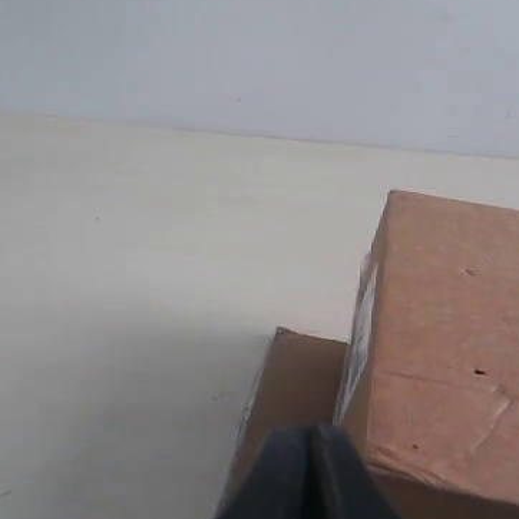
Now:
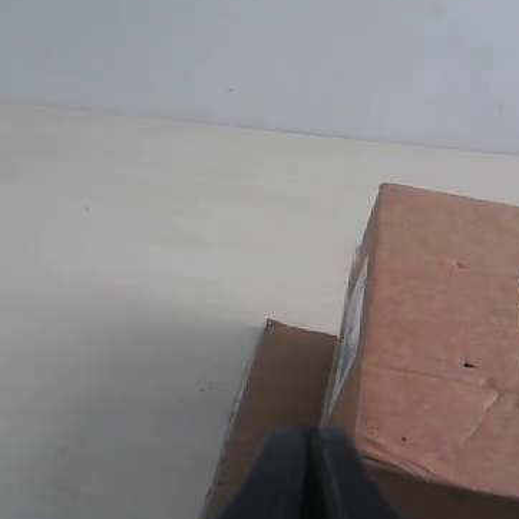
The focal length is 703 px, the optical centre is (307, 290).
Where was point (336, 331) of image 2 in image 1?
[346, 339]
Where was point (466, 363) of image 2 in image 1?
[477, 370]
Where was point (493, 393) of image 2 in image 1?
[505, 400]
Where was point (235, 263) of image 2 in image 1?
[245, 271]
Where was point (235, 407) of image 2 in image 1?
[246, 416]
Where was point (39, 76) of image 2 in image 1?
[50, 88]
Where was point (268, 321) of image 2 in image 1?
[279, 329]
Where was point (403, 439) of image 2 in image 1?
[414, 447]
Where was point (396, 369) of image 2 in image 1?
[406, 376]
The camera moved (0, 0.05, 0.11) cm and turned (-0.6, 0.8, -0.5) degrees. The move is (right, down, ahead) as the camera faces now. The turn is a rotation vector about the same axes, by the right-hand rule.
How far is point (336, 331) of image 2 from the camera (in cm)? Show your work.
Same point in image 1: (346, 339)
Lens distortion: small
Without the rotation = (346, 339) rotated by (0.6, -0.8, 0.5) degrees = (336, 332)
Parallax in y = 332 − 331 = 1 px, too small to triangulate
Estimated depth ≈ 43.4 cm
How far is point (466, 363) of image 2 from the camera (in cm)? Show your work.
Same point in image 1: (477, 370)
Lens distortion: small
Without the rotation = (477, 370) rotated by (0.6, -0.8, 0.5) degrees = (466, 364)
Parallax in y = 364 − 363 = 1 px, too small to triangulate
Estimated depth ≈ 25.6 cm
